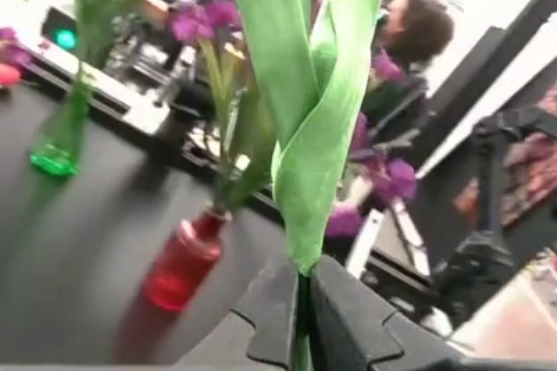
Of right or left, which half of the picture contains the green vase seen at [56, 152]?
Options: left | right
left
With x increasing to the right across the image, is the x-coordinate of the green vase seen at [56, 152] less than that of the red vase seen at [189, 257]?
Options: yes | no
yes
